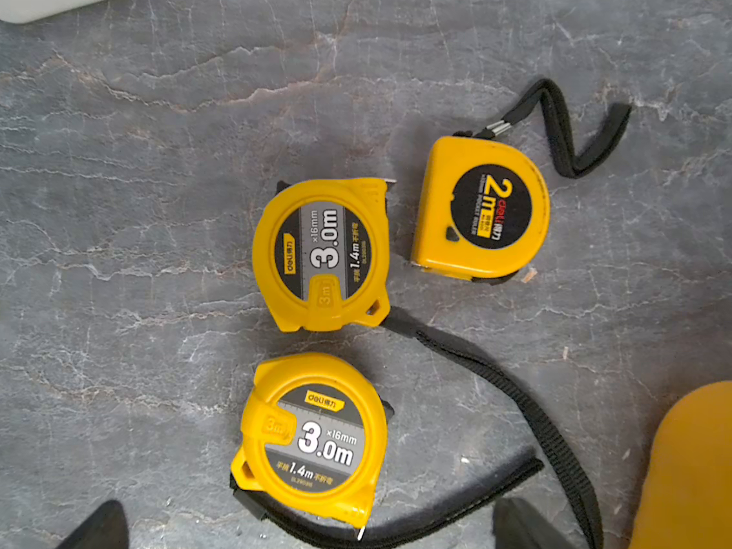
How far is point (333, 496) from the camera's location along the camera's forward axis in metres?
0.171

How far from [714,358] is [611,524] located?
9.2 cm

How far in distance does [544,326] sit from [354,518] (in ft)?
0.407

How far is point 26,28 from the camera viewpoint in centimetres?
19.1

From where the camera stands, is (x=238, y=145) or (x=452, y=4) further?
(x=452, y=4)

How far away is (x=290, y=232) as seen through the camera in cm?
17.4

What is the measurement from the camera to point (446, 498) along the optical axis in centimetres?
20.9

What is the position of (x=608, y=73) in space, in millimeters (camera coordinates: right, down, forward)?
(121, -96, 243)

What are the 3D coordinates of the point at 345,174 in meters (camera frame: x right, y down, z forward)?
(-0.012, -0.046, 0.214)

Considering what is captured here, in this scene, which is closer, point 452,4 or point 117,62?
point 117,62

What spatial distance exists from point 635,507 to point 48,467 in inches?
10.88

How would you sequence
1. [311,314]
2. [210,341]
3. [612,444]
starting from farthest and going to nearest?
[612,444] → [210,341] → [311,314]

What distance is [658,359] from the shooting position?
234 mm

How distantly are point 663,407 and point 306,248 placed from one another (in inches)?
7.48

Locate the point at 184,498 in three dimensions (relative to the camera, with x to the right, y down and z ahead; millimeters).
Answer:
(-84, 96, 187)

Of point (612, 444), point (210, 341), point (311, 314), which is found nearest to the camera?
point (311, 314)

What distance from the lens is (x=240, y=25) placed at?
0.211 metres

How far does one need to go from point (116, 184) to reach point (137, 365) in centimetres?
8.2

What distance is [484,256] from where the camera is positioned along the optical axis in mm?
196

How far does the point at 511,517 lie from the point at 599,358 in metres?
0.164

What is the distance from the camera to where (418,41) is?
22.7 centimetres

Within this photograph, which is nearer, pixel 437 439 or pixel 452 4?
pixel 437 439

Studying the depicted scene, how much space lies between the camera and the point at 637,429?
229mm
